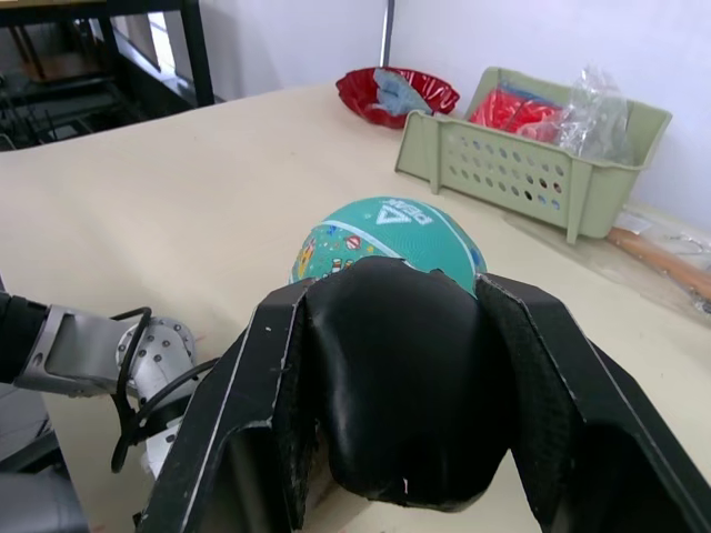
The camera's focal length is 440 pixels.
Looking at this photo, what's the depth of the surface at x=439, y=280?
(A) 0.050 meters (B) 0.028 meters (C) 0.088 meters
(C) 0.088 meters
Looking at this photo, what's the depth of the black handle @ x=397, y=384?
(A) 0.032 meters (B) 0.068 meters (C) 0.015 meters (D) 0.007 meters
(B) 0.068 meters
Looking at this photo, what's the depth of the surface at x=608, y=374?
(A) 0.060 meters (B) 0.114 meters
(A) 0.060 meters
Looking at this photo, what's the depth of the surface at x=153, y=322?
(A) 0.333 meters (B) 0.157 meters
(A) 0.333 meters
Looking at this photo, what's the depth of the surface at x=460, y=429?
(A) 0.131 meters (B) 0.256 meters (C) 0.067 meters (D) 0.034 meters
(C) 0.067 meters
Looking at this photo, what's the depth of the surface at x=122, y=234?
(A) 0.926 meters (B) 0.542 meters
(B) 0.542 meters
